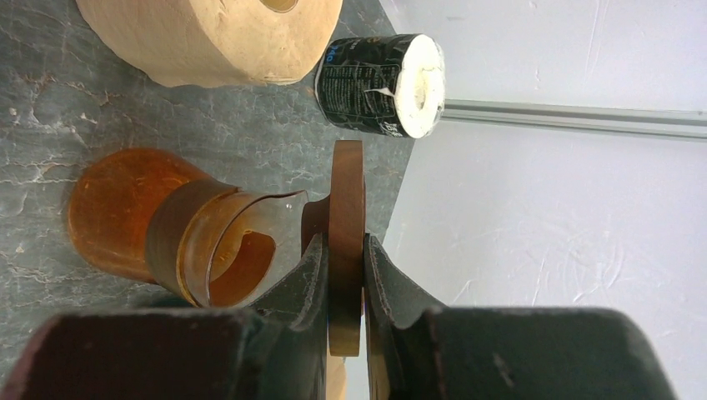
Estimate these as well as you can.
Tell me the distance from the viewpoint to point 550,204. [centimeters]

55 cm.

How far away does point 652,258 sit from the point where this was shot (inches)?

19 in.

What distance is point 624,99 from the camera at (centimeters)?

50 cm.

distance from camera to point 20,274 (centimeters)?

20 cm.

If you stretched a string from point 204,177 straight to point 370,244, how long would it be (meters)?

0.14 m.

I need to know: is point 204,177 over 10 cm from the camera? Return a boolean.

True

